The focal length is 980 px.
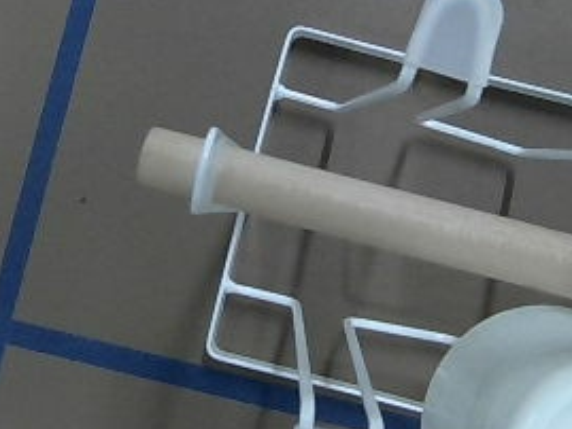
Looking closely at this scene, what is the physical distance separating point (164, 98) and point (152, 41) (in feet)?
0.08

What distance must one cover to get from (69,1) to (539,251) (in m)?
0.25

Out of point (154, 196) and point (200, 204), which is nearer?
point (200, 204)

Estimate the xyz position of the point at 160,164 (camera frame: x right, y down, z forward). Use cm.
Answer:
(-2.8, -1.1, 21.6)

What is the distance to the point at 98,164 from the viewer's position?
0.39m

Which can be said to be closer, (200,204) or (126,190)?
(200,204)

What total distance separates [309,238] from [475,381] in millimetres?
128

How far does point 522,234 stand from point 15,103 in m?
0.24

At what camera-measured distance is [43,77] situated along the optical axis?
0.39 m

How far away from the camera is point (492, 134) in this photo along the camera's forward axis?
386 millimetres

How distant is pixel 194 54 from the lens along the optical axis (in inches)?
15.41

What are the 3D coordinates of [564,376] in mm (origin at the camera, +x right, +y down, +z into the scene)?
(64, 37, 232)

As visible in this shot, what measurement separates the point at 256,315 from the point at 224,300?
14 millimetres

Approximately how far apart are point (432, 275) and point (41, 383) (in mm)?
158

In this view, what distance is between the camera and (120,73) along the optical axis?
1.288 feet

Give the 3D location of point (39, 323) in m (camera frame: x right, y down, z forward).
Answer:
(-0.097, 0.043, 0.392)

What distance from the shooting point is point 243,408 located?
38.9 cm

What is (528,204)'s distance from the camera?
1.265 ft

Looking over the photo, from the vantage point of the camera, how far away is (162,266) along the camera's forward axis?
15.39 inches

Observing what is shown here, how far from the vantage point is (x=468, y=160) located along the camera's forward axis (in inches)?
15.23
